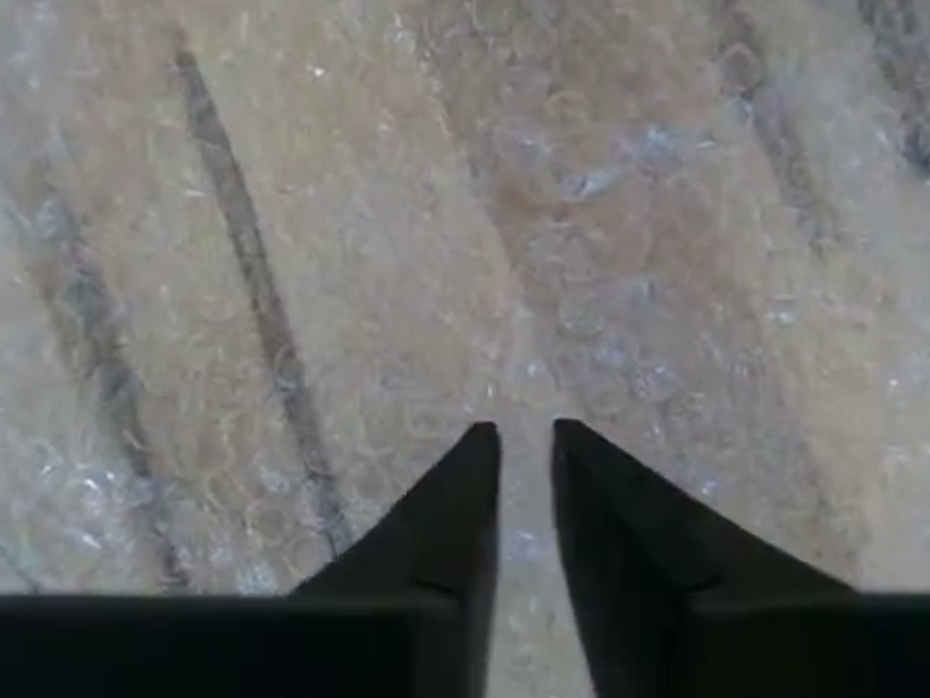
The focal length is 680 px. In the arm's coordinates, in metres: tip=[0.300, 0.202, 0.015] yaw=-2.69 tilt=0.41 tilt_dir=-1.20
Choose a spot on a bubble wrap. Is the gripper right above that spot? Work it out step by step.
Bubble wrap: at (683, 208)
Where the gripper would land: (519, 436)
Error right in the image ≈ 0.035 m
Error up in the image ≈ 0.047 m
Image right, in the arm's axes = (cos(yaw), sin(yaw)) = (cos(-2.69), sin(-2.69)) = (-0.900, -0.436)
Image up, in the arm's axes = (-sin(yaw), cos(yaw)) = (0.436, -0.900)
Move = error right × image right + error up × image up = 0.035 × (-0.900, -0.436) + 0.047 × (0.436, -0.900) = (-0.011, -0.058) m
New position = tip + move = (0.300, 0.202) + (-0.011, -0.058) = (0.289, 0.144) m
Length of the move = √((-0.011)² + (-0.058)²) = 0.059 m
Lined up (within 0.02 m)? 0.059 ≥ 0.02, so no
